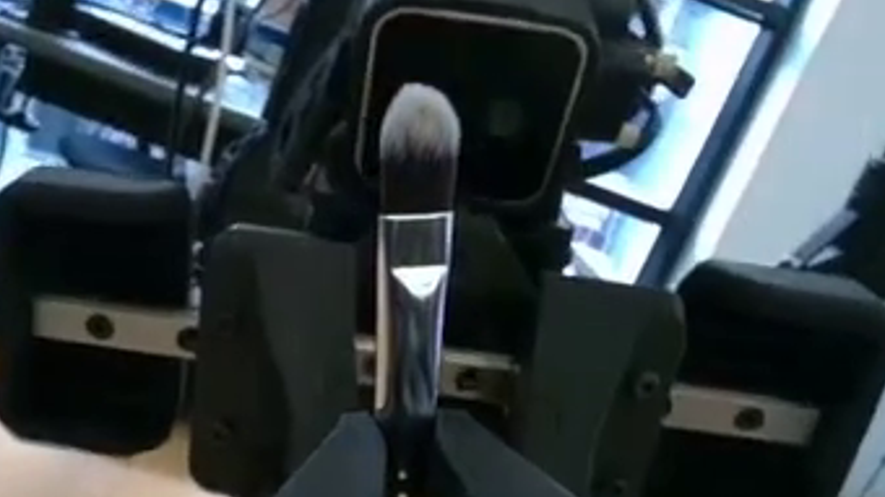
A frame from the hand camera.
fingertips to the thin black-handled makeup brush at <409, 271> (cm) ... 2.5
